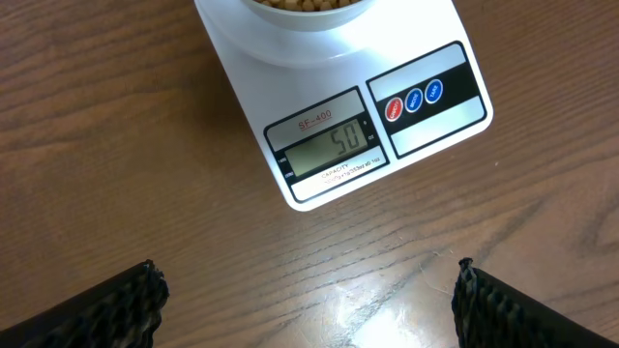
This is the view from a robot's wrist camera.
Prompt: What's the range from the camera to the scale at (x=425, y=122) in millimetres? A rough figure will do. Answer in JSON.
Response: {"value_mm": 207}

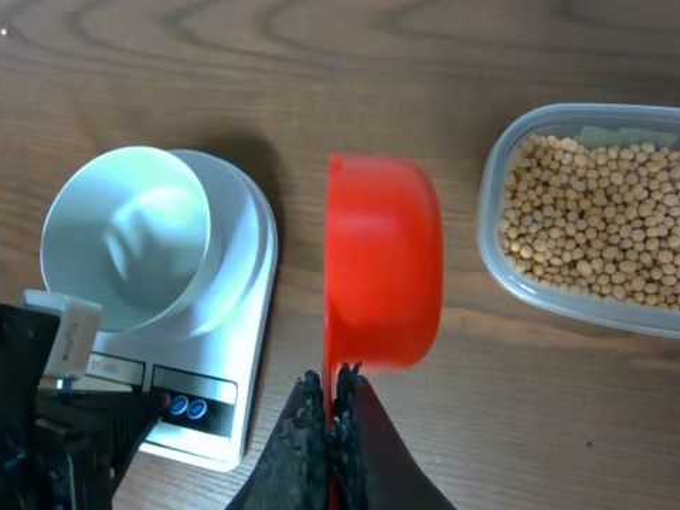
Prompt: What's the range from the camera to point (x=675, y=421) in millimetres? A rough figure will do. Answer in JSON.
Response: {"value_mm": 286}

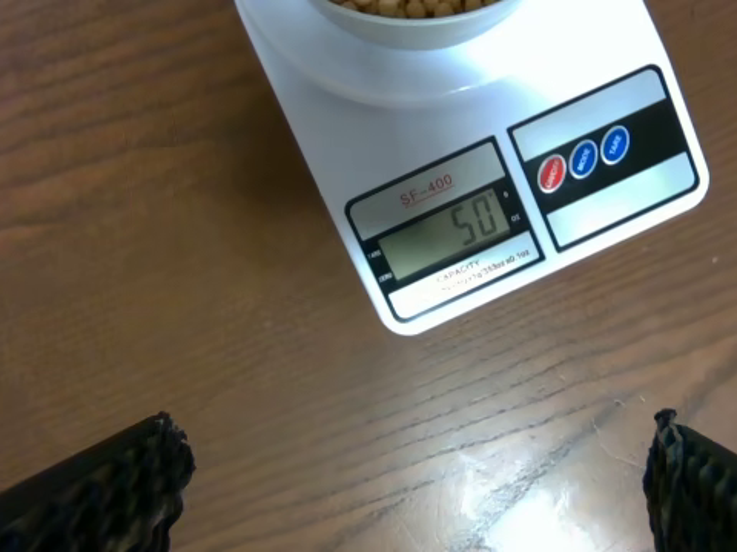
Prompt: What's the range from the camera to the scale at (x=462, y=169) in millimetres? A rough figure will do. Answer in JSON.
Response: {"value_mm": 199}

